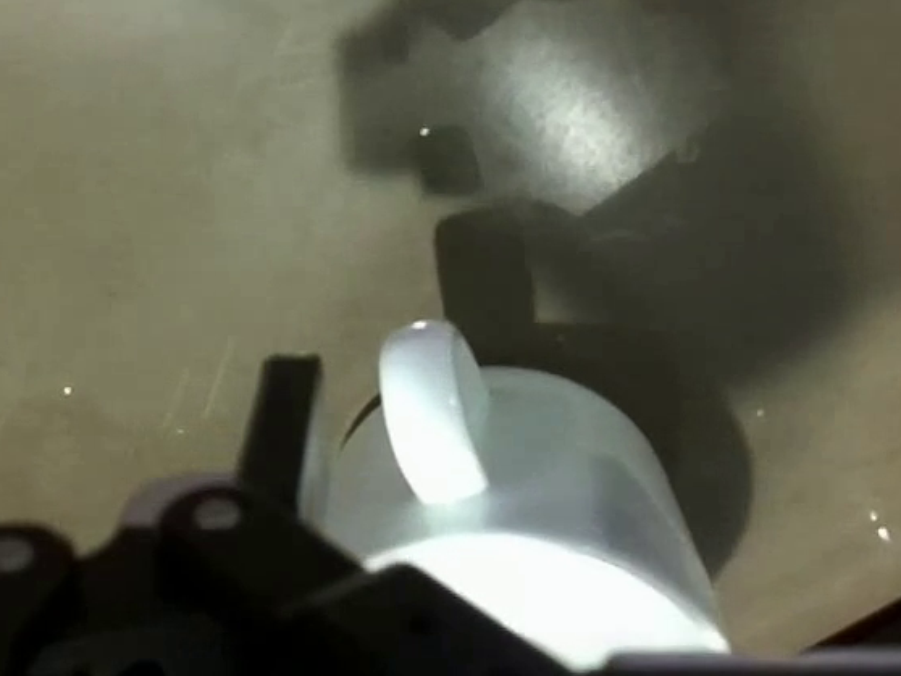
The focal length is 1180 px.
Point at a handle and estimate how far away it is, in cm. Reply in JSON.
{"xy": [431, 386], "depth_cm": 19.4}
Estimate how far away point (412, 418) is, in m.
0.19
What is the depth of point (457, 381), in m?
0.20
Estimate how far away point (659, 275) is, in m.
0.25
